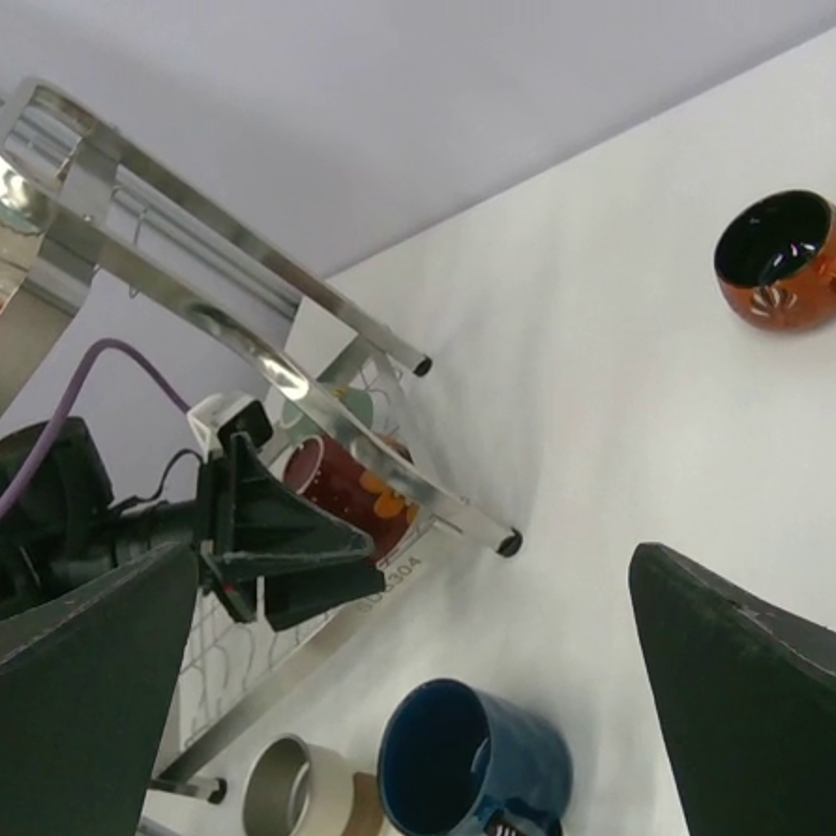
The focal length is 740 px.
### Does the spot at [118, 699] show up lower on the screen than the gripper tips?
yep

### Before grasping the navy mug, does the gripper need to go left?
nope

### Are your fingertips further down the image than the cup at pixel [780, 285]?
yep

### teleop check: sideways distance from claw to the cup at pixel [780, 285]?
right by 21.1 cm

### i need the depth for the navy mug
about 39.2 cm

